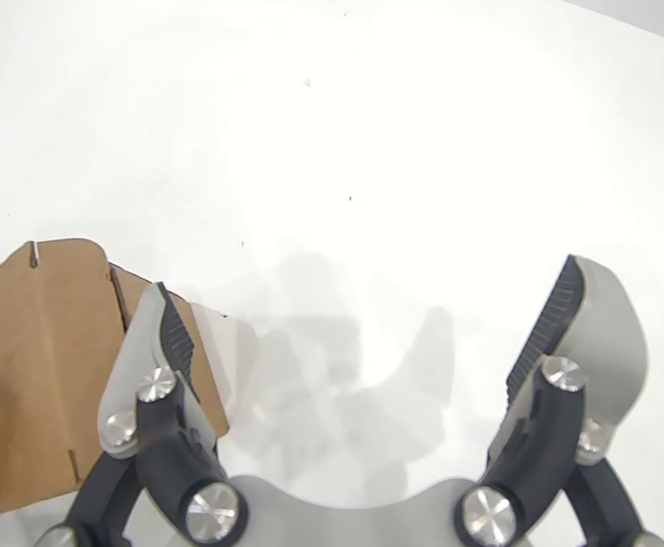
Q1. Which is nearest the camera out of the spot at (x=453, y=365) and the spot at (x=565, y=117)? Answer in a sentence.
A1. The spot at (x=453, y=365) is nearer.

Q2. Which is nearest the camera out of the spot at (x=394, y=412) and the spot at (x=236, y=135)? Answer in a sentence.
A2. The spot at (x=394, y=412) is nearer.

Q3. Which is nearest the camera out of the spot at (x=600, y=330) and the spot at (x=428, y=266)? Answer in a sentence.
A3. The spot at (x=600, y=330) is nearer.

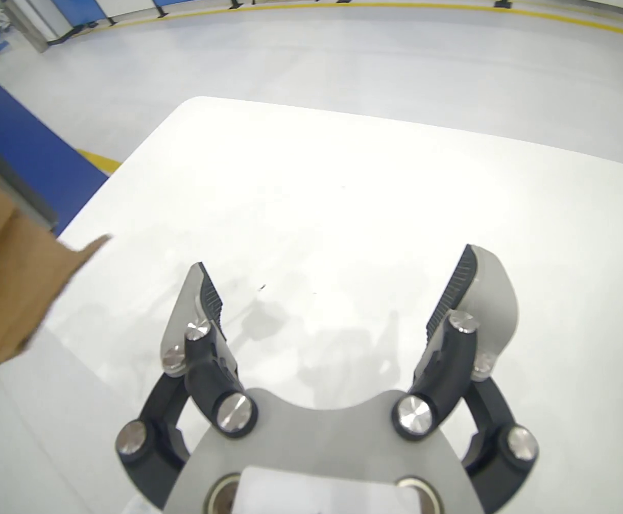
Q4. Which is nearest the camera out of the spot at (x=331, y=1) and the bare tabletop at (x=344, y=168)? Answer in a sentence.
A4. The bare tabletop at (x=344, y=168) is nearer.

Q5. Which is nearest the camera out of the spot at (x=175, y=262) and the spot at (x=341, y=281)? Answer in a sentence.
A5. The spot at (x=341, y=281) is nearer.

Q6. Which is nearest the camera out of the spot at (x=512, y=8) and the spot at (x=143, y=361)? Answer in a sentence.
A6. The spot at (x=143, y=361) is nearer.

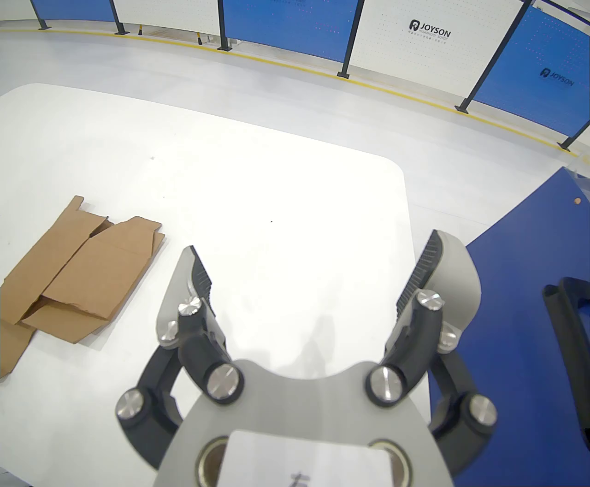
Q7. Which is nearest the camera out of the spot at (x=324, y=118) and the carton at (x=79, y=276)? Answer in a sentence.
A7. The carton at (x=79, y=276) is nearer.

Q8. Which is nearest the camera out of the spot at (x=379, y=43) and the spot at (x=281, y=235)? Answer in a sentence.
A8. The spot at (x=281, y=235) is nearer.

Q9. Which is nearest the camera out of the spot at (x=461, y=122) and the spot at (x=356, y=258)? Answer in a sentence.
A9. The spot at (x=356, y=258) is nearer.

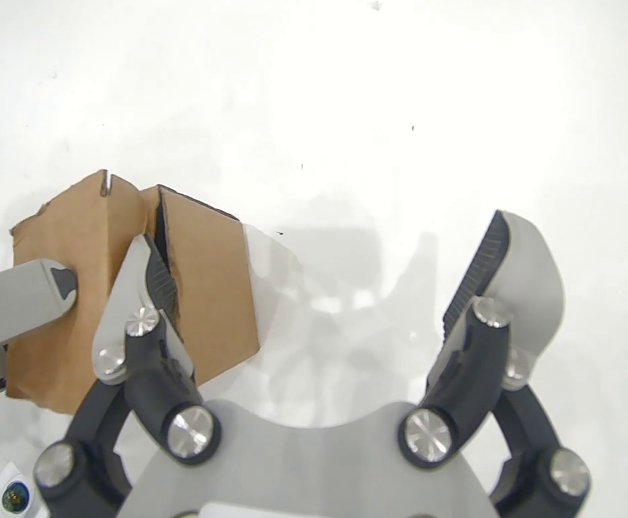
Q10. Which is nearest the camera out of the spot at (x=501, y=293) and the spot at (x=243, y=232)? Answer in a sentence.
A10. The spot at (x=501, y=293) is nearer.

